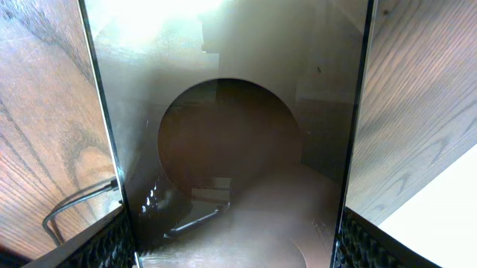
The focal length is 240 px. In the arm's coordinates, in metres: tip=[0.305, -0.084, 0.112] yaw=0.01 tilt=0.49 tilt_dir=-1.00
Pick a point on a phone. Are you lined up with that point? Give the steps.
Phone: pixel (238, 149)
Where the gripper would land: (238, 220)
Error right in the picture: about 0.003 m
Error up in the picture: about 0.030 m
Picture right, in the arm's axes = (cos(yaw), sin(yaw)) = (cos(0.01), sin(0.01)) = (1.000, 0.010)
Picture up, in the arm's axes = (-sin(yaw), cos(yaw)) = (-0.010, 1.000)
Move = error right * picture right + error up * picture up = 0.003 * (1.000, 0.010) + 0.030 * (-0.010, 1.000) = (0.003, 0.030) m
Goal = tip + move = (0.305, -0.084) + (0.003, 0.030) = (0.308, -0.054) m
Distance to move = sqrt(0.003^2 + 0.030^2) = 0.030 m
Lined up (within 0.02 m)? 0.030 >= 0.02, so no
